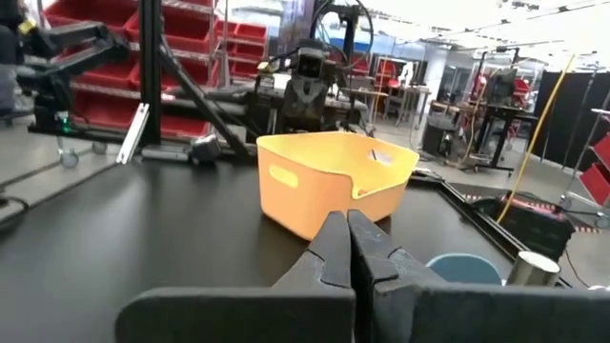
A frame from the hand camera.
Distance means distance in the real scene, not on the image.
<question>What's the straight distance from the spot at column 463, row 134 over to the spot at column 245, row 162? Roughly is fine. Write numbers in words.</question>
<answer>Three hundred ninety-five centimetres.</answer>
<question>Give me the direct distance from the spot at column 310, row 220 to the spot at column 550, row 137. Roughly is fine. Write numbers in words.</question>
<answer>Four hundred sixty-nine centimetres.</answer>
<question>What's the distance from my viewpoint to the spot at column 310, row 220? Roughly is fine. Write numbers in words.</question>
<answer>Forty-five centimetres.</answer>
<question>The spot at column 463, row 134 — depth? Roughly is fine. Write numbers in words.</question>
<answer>Four hundred centimetres.</answer>
